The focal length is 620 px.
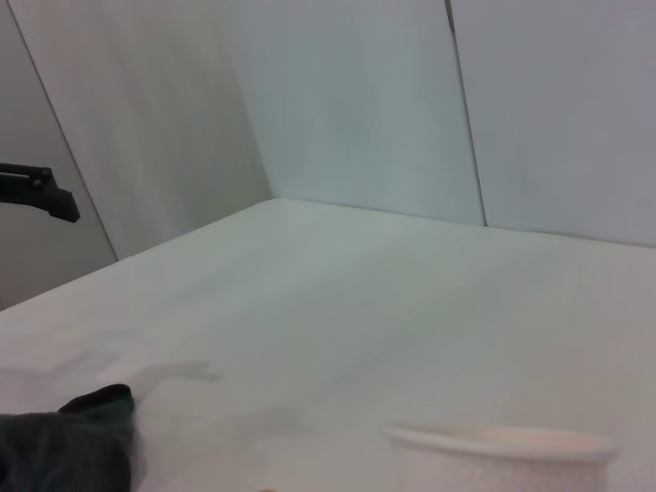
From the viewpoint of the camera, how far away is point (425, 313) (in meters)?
0.448

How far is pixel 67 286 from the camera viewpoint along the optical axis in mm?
706

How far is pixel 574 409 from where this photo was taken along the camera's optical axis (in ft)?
1.037

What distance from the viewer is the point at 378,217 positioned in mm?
673

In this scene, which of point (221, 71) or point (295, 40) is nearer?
point (295, 40)

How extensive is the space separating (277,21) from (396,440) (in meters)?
0.531

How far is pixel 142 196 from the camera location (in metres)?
1.603

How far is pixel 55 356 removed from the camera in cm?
53.6

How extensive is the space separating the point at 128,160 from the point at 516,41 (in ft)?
4.236

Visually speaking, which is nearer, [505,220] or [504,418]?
[504,418]

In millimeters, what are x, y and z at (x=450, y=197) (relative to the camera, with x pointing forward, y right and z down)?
(595, 111, -49)

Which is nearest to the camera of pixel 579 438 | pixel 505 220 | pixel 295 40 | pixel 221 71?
pixel 579 438

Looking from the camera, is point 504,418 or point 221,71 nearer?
point 504,418

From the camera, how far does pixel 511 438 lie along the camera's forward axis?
0.307 metres

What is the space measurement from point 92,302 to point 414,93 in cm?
38.2

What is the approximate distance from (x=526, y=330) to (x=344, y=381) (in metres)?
0.119

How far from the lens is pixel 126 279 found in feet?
2.239

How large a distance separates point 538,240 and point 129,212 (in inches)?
56.41

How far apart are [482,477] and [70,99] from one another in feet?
5.696

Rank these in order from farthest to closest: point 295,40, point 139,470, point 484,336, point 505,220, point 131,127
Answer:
point 131,127 → point 295,40 → point 505,220 → point 484,336 → point 139,470

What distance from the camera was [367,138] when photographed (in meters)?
0.660

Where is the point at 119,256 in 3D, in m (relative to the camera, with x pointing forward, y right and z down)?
(2.001, -0.690, 0.028)

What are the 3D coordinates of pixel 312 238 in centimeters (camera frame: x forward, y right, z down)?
(66.9, -2.4, -1.1)
